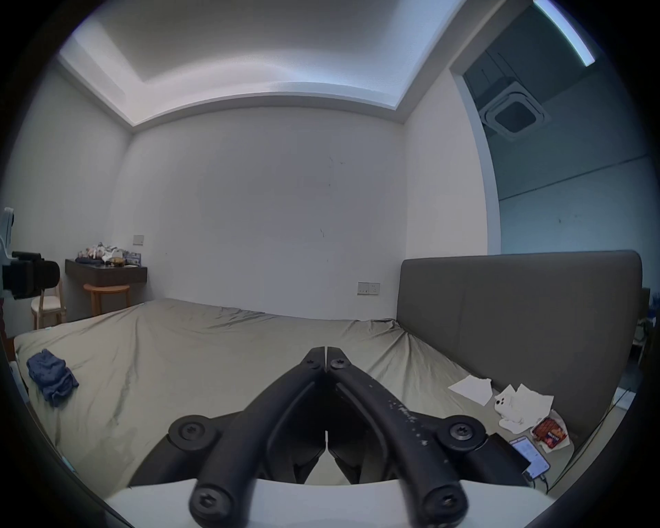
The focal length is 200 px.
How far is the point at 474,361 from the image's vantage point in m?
0.588

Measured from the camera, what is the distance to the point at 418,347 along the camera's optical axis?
944 millimetres

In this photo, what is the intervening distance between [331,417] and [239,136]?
6.404ft

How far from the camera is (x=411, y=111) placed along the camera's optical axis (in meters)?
1.332

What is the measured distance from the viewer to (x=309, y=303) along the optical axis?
143.2 cm

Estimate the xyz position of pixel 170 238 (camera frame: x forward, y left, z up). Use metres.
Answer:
(1.319, 1.390, 0.224)

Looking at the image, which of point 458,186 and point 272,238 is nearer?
point 458,186

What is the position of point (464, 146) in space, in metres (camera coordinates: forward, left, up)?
(0.780, -0.738, 0.648)

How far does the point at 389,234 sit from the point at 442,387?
1.174 metres

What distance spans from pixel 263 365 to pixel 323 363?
0.730 meters

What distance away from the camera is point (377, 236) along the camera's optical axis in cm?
148.7

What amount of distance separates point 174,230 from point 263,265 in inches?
35.32

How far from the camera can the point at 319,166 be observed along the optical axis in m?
1.447

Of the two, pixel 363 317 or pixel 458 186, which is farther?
pixel 363 317

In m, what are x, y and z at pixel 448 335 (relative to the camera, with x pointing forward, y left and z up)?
(0.795, -0.575, -0.345)

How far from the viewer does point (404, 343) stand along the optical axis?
0.995m

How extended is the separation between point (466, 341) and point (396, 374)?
0.340 m

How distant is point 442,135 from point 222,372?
67.49 inches

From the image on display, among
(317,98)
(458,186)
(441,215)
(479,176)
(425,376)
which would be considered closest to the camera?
(425,376)

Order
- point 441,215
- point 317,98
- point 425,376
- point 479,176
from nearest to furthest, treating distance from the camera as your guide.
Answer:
1. point 425,376
2. point 479,176
3. point 441,215
4. point 317,98

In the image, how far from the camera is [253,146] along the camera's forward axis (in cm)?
139.2

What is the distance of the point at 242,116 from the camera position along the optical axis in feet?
4.518

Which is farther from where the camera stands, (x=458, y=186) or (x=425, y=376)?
(x=458, y=186)
